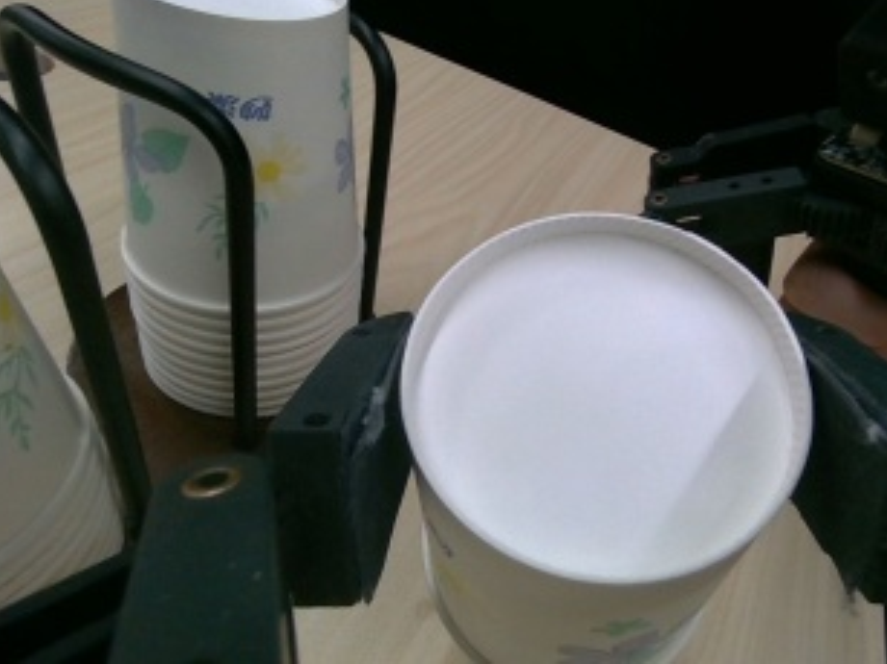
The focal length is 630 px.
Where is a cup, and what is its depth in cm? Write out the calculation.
Pixel: (608, 382)
Endpoints: (412, 441), (808, 433)
Size in pixels = sqrt((808 - 412)^2 + (441 - 433)^2) = 396 px
Real size ≈ 4.8 cm
Depth = focal length * real size / size in pixels = 630 * 4.8 / 396 = 7.6 cm
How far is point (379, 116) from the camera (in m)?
0.193
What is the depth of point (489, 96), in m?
0.487
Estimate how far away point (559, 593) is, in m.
0.070
